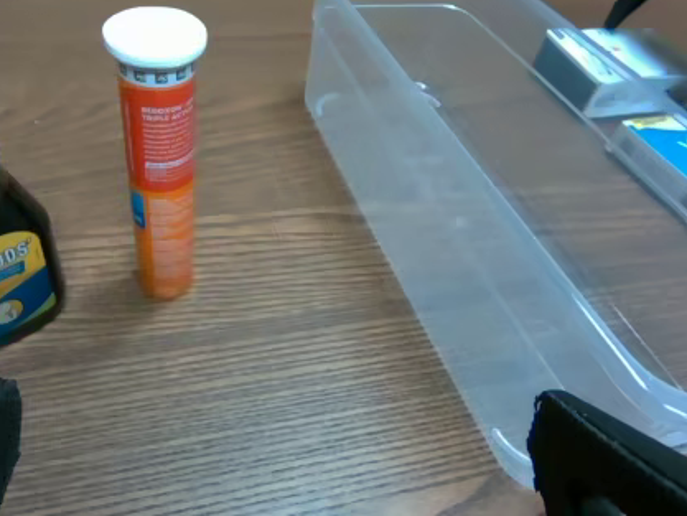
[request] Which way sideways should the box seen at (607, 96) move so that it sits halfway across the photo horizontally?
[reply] left
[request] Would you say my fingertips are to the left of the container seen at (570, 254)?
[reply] yes
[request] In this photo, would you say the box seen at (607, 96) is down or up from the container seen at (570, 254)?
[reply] up
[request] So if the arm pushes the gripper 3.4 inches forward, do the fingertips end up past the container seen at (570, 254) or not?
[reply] no
